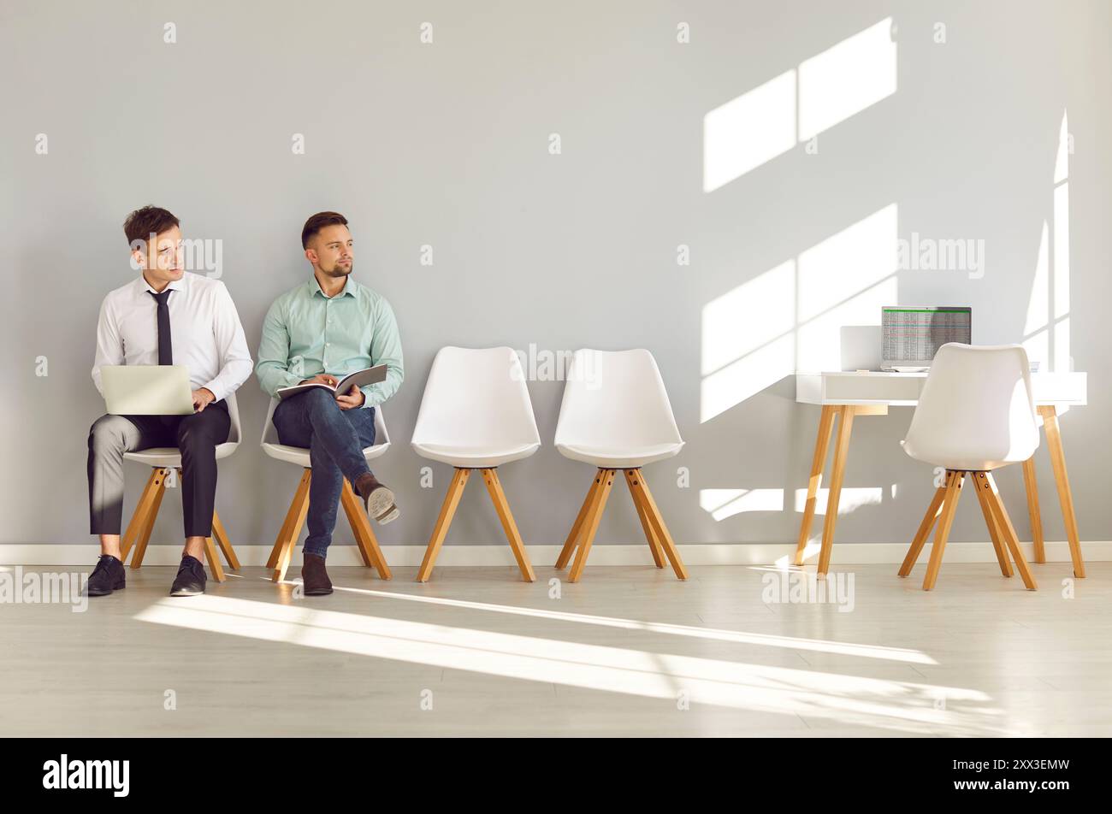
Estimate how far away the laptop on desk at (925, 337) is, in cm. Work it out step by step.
Edge pixels: (881, 338), (971, 338)
Actual size ≈ 37.1 cm
Size in the image = 971 - 881 = 90 px
Focal length ≈ 990 px
Distance from the camera = focal length * actual size / size in the image = 990 * 37.1 / 90 = 408.1 cm
